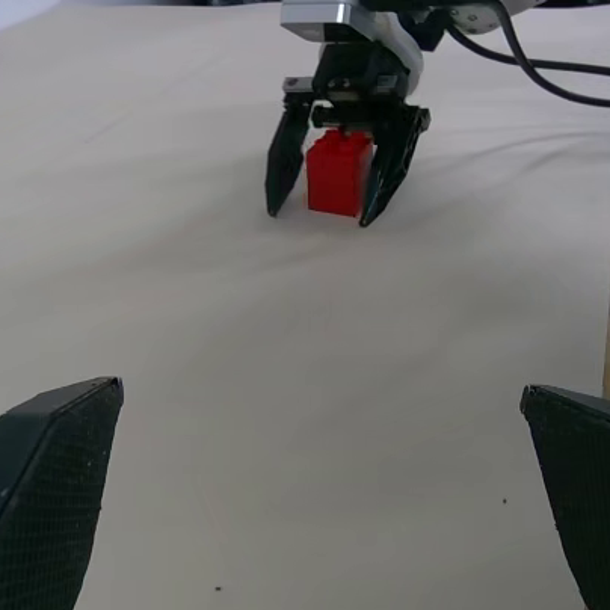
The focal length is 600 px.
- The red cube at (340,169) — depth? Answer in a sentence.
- The z-distance from the camera to the red cube at (340,169) is 354 millimeters.
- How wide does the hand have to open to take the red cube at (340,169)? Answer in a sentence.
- The physical width of the red cube at (340,169) comes out to 37 millimeters.
